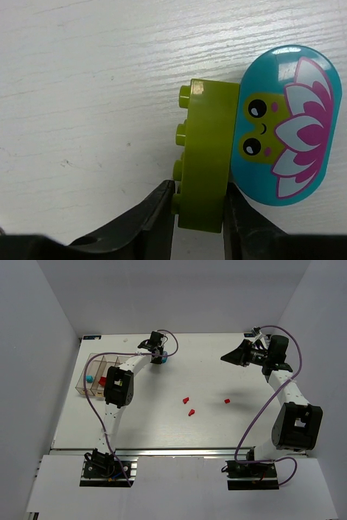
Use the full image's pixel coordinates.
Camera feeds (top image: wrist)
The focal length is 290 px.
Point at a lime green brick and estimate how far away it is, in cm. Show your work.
Position in the image: (205, 161)
Opposite edges: (193, 229), (210, 80)
Size in the image = √((210 - 193)² + (229 - 80)²) = 150 px
Physical size ≈ 6.4 cm
Depth = focal length · physical size / size in the image = 290 · 6.4 / 150 = 12.4 cm
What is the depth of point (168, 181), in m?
0.14
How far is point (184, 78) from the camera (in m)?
0.14
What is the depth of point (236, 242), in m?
0.07
